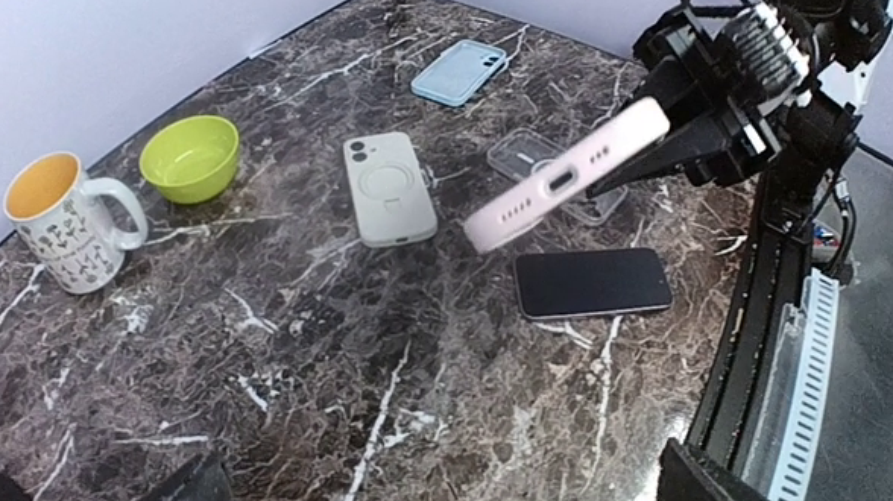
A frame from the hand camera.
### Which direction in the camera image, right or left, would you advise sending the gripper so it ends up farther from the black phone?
Left

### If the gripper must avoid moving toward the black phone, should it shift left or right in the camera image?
Left

